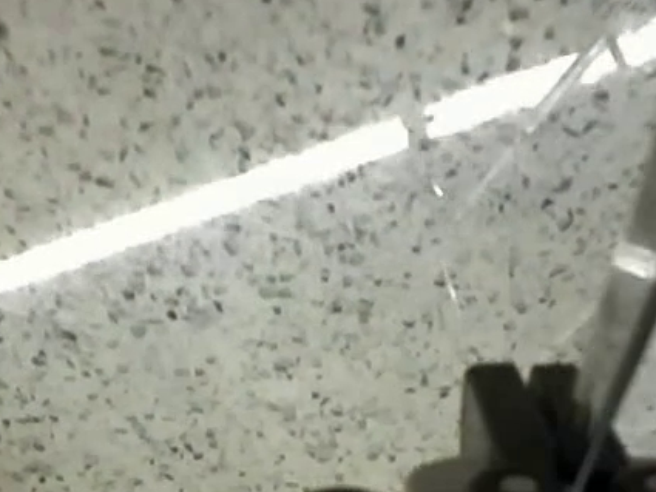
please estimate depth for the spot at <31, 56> Somewhere near 9.2 inches.
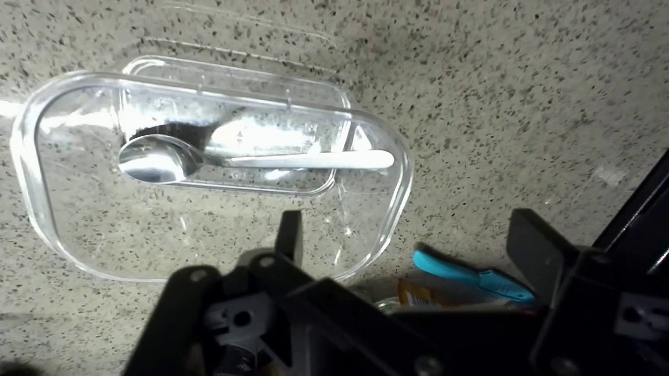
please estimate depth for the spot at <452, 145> Somewhere near 12.3 inches.
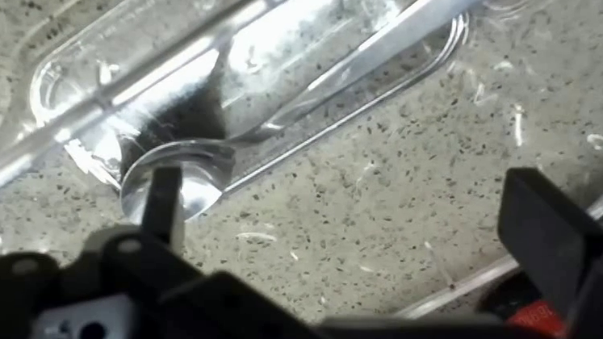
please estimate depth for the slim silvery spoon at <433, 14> Somewhere near 8.9 inches.
